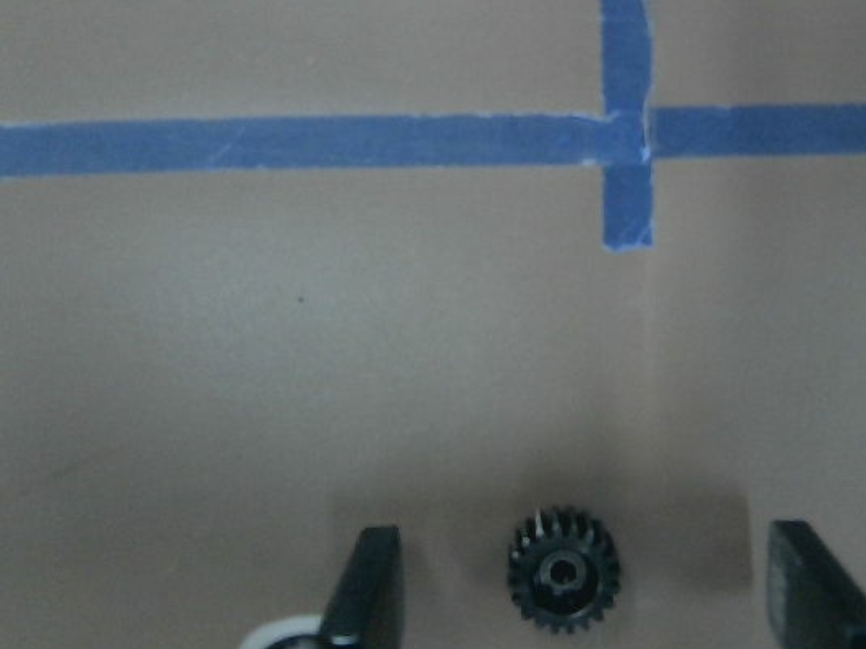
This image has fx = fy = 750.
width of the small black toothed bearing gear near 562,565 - 2.2 cm
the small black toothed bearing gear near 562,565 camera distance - 14.7 cm
